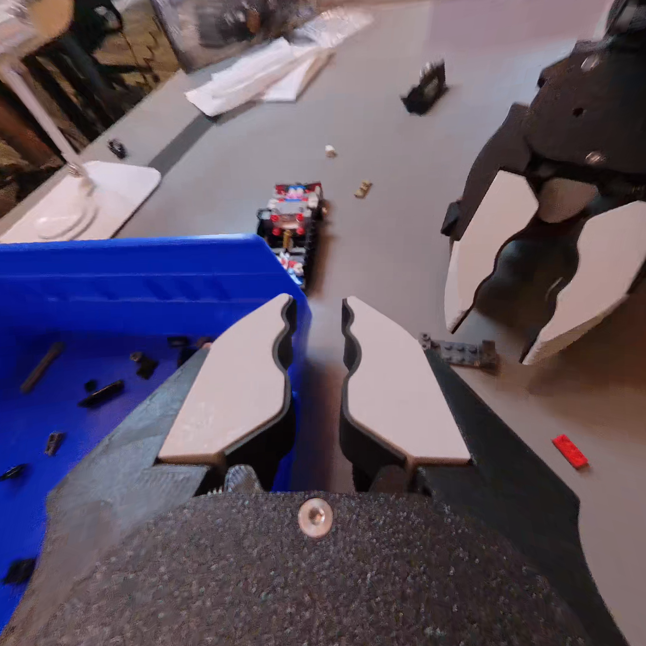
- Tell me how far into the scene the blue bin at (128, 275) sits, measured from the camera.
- approx. 18.6 cm
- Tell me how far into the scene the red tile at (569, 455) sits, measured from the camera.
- approx. 16.4 cm
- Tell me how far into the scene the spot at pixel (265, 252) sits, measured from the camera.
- approx. 15.5 cm
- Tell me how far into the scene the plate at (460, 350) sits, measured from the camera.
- approx. 20.4 cm
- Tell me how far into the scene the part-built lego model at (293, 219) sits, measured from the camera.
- approx. 27.2 cm
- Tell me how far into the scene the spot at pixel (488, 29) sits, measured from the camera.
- approx. 39.8 cm
